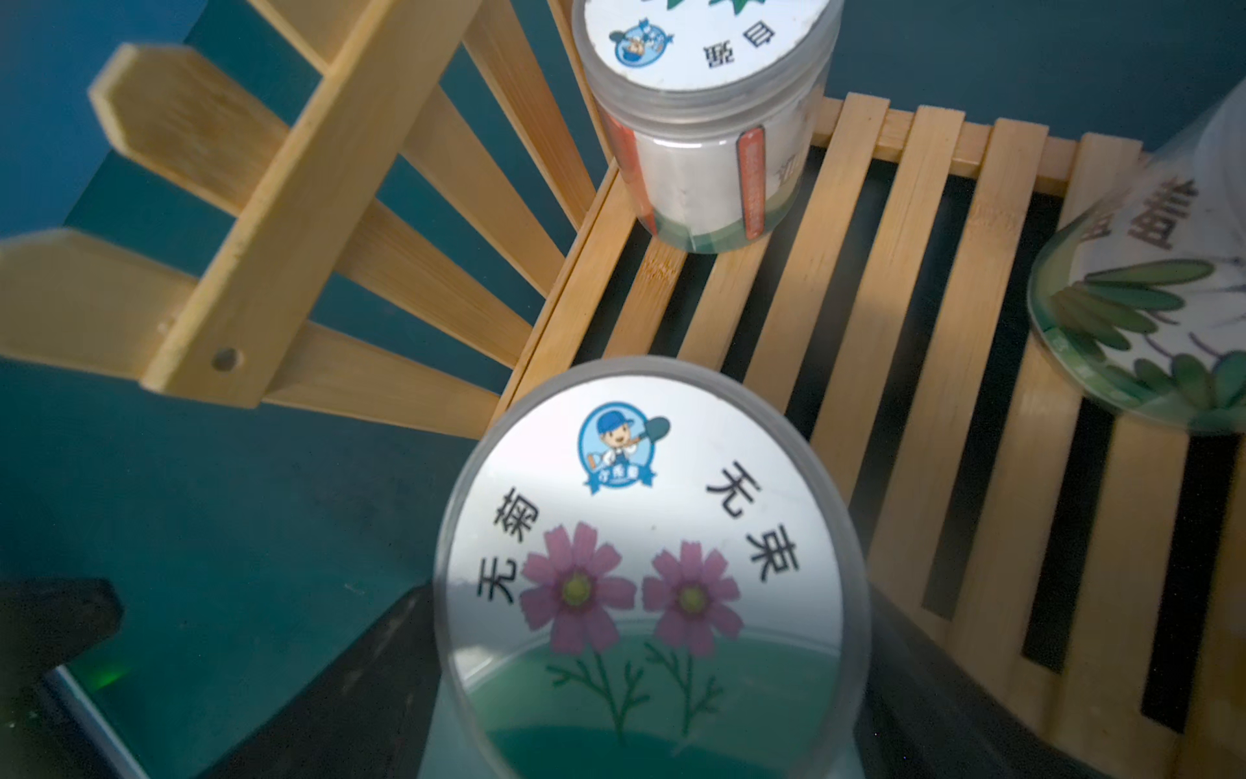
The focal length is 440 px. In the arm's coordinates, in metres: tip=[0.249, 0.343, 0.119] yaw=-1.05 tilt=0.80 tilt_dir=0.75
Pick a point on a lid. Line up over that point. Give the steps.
Lid: pixel (655, 609)
Where the gripper would land: (626, 614)
Error right in the picture ≈ 0.009 m
Error up in the picture ≈ 0.004 m
Picture right, in the arm's axes = (cos(yaw), sin(yaw)) = (cos(-1.05), sin(-1.05)) = (0.498, -0.867)
Picture up, in the arm's axes = (-sin(yaw), cos(yaw)) = (0.867, 0.498)
Move = error right × picture right + error up × picture up = 0.009 × (0.498, -0.867) + 0.004 × (0.867, 0.498) = (0.008, -0.006) m
New position = tip + move = (0.249, 0.343) + (0.008, -0.006) = (0.257, 0.337) m
Distance to move = √(0.008² + (-0.006)²) = 0.010 m
Already lined up (within 0.02 m)? 0.010 < 0.02, so yes
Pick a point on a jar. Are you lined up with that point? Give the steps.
Jar: pixel (707, 74)
Where the gripper would land: (626, 614)
Error right in the picture ≈ 0.024 m
Error up in the picture ≈ 0.132 m
Picture right, in the arm's axes = (cos(yaw), sin(yaw)) = (cos(-1.05), sin(-1.05)) = (0.498, -0.867)
Picture up, in the arm's axes = (-sin(yaw), cos(yaw)) = (0.867, 0.498)
Move = error right × picture right + error up × picture up = 0.024 × (0.498, -0.867) + 0.132 × (0.867, 0.498) = (0.126, 0.045) m
New position = tip + move = (0.249, 0.343) + (0.126, 0.045) = (0.375, 0.388) m
Distance to move = √(0.126² + 0.045²) = 0.134 m
Lined up (within 0.02 m)? 0.134 ≥ 0.02, so no
